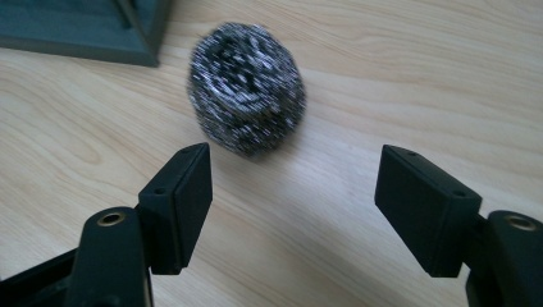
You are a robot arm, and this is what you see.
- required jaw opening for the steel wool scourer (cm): 6
